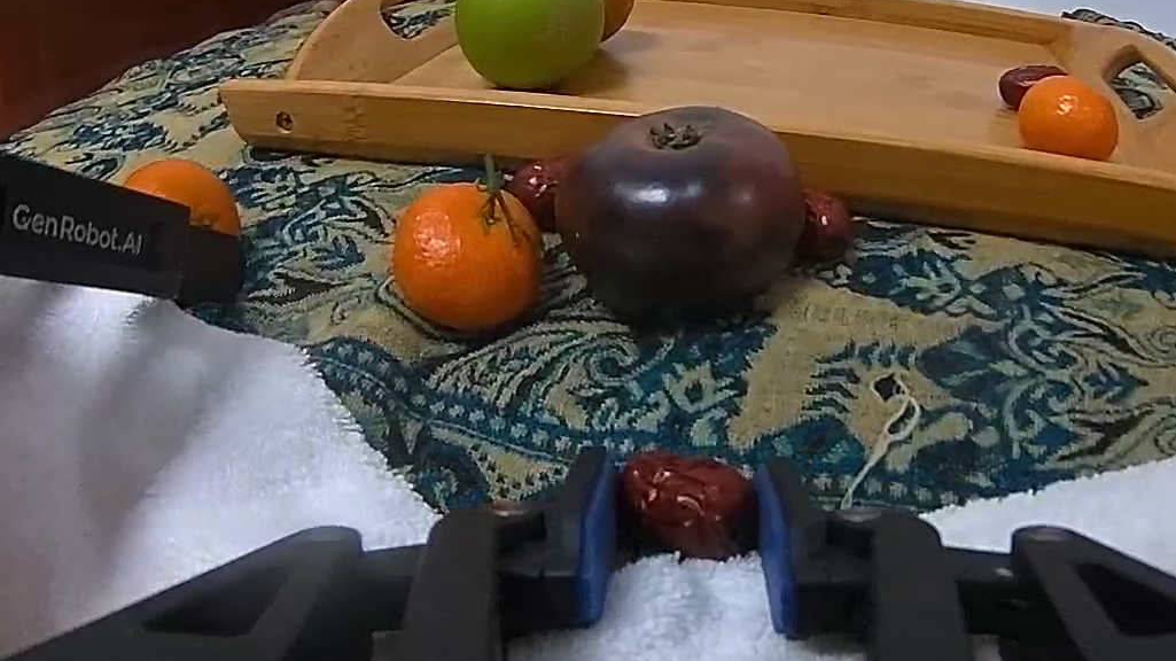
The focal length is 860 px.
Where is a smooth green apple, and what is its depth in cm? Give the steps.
Pixel: (528, 5)
Edge pixels: (454, 14), (604, 14)
Apparent size = 604 - 454 = 150 px
True size ≈ 5.8 cm
Depth = focal length · true size / apparent size = 860 · 5.8 / 150 = 33.3 cm
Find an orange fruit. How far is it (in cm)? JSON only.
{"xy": [1064, 114], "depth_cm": 27.2}
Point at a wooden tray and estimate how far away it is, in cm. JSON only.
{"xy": [879, 87], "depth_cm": 35.8}
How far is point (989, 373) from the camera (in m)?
0.206
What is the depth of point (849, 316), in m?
0.225
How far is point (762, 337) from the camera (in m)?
0.217
